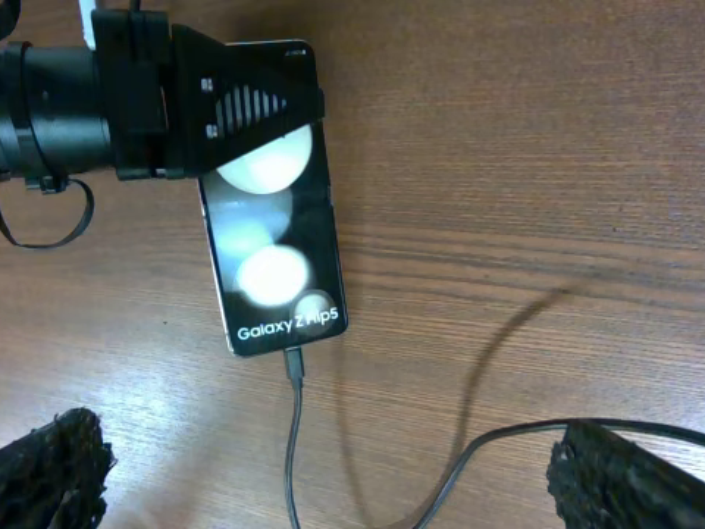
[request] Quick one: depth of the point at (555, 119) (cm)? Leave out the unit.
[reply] 23.8
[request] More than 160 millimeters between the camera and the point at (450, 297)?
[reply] yes
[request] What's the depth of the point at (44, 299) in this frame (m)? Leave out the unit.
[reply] 0.384
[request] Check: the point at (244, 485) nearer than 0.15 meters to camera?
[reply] no
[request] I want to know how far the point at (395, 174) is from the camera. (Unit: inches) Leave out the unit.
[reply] 10.6
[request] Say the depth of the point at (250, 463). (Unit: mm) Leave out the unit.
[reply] 332
